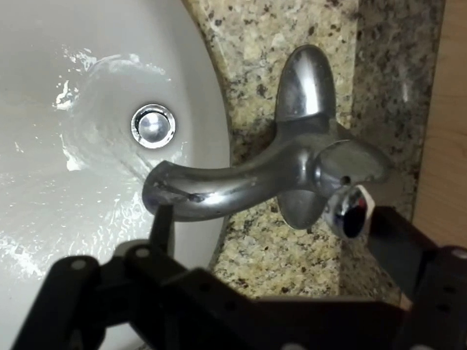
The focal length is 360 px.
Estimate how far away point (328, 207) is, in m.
0.158
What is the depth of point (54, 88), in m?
0.379
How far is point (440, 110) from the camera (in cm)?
22.6
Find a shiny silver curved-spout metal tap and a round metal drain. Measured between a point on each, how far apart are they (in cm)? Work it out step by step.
Shiny silver curved-spout metal tap: at (315, 167), depth ≈ 24.7 cm
Round metal drain: at (153, 125), depth ≈ 43.0 cm
Difference in the image plane ≈ 14.8 cm
Depth difference = 43.0 - 24.7 = 18.3 cm
Distance = √(difference in the image plane² + depth difference²) = √(14.8² + 18.3²) = 23.5 cm
